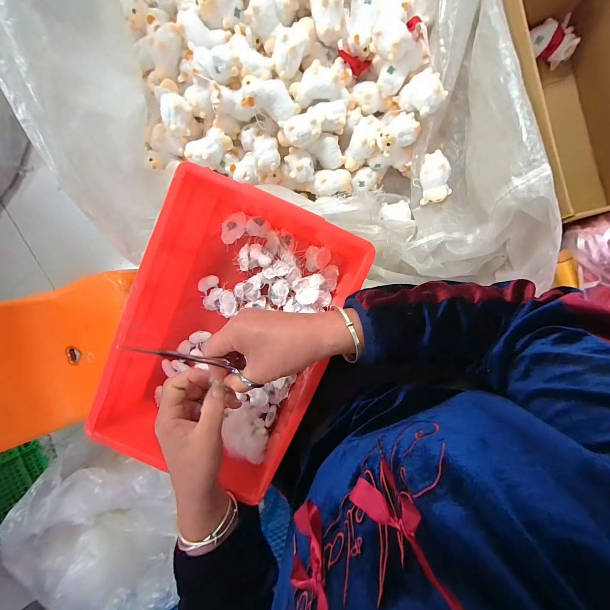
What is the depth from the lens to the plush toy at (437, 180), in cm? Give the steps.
Edges: (436, 150), (436, 203)
Real size across the view ≈ 13.9 cm
Size in pixels = 203 − 150 = 53 px
Focal length ≈ 270 px
Distance = focal length × real size ÷ size in pixels = 270 × 13.9 ÷ 53 = 70.8 cm
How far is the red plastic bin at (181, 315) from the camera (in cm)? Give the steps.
Edges: (277, 197), (159, 470)
Real size across the view ≈ 40.1 cm
Size in pixels = √((277 − 159)² + (470 − 197)²) = 297 px
Distance = focal length × real size ÷ size in pixels = 270 × 40.1 ÷ 297 = 36.5 cm
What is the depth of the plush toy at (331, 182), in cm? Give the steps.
Edges: (313, 182), (351, 182)
Real size across the view ≈ 10.6 cm
Size in pixels = 351 − 313 = 38 px
Distance = focal length × real size ÷ size in pixels = 270 × 10.6 ÷ 38 = 75.3 cm
